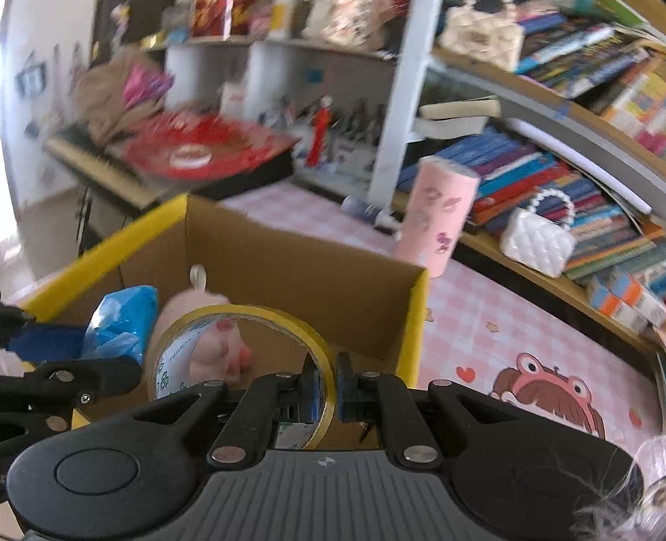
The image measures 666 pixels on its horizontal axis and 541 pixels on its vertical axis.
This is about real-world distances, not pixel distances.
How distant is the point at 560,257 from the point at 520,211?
0.368ft

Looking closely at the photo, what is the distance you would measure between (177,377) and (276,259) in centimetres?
17.1

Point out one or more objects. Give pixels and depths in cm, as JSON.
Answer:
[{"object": "pink checked tablecloth", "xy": [480, 315], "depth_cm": 42.7}, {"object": "cartoon mat", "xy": [550, 394], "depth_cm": 32.3}, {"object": "box", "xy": [417, 324], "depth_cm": 20.7}, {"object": "yellow tape roll", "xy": [244, 313], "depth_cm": 12.1}, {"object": "blue packet", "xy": [120, 320], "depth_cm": 13.2}]

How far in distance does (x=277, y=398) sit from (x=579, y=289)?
62.5 cm

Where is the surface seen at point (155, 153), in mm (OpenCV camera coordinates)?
(-345, -232, 543)

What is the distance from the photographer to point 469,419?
65 millimetres

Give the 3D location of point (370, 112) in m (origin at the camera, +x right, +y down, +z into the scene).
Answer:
(0.094, -0.387, 0.732)

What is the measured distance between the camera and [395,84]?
470 millimetres

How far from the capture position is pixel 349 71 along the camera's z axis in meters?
0.783

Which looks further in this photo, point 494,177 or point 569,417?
point 494,177

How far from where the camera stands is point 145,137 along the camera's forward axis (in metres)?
0.618

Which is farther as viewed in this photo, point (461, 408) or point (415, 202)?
point (415, 202)

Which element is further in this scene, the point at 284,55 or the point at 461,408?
the point at 284,55

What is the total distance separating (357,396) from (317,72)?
96.4 centimetres

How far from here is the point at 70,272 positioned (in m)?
0.175

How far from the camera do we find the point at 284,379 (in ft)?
0.314

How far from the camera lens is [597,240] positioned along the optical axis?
45.0 centimetres

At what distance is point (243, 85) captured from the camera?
2.467 ft
